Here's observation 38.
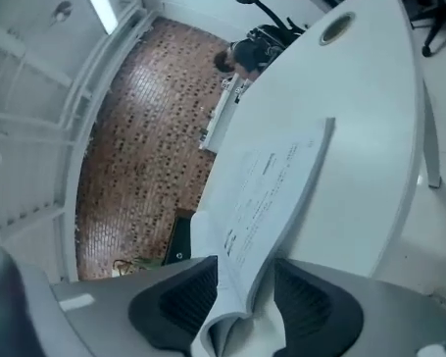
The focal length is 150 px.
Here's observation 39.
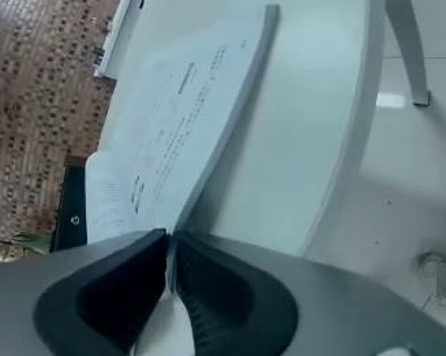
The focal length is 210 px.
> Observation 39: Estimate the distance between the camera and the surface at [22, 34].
About 0.99 m
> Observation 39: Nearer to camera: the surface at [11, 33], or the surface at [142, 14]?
The surface at [142, 14]
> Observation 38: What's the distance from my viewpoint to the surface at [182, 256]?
About 0.43 m
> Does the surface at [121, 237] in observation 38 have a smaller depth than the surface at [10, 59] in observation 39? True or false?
False
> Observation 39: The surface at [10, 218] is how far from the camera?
About 1.53 m
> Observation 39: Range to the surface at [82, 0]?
About 1.18 m
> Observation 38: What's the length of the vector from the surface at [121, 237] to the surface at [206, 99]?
About 2.46 m
